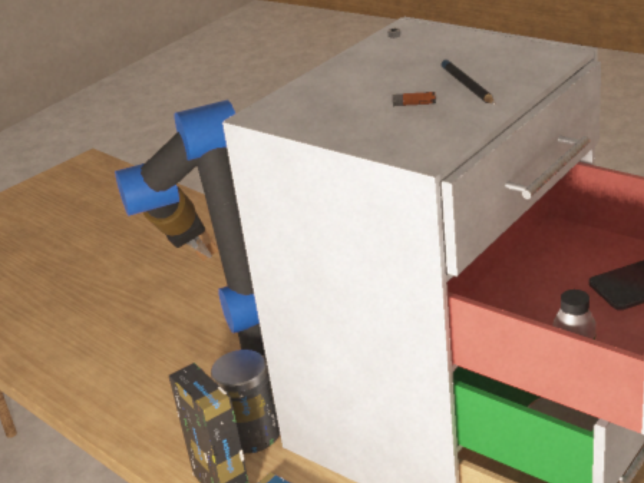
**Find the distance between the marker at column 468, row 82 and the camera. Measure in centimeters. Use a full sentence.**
The depth of the marker at column 468, row 82 is 120.4 centimeters.

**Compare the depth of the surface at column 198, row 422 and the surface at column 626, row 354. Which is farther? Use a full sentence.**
Comparing the surface at column 626, row 354 and the surface at column 198, row 422, the more distant object is the surface at column 198, row 422.

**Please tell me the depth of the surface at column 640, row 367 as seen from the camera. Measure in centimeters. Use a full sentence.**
In this image, the depth of the surface at column 640, row 367 is roughly 100.6 centimeters.

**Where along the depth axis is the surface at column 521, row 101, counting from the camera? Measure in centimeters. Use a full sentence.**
The estimated depth of the surface at column 521, row 101 from the camera is 116.8 centimeters.

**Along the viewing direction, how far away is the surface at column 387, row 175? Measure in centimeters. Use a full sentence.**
In this image, the depth of the surface at column 387, row 175 is roughly 107.8 centimeters.

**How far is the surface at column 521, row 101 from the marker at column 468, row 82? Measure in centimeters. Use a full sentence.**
The vector from the surface at column 521, row 101 to the marker at column 468, row 82 has a length of 7.2 centimeters.

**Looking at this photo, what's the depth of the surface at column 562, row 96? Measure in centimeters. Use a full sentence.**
The camera is separated from the surface at column 562, row 96 by 120.2 centimeters.

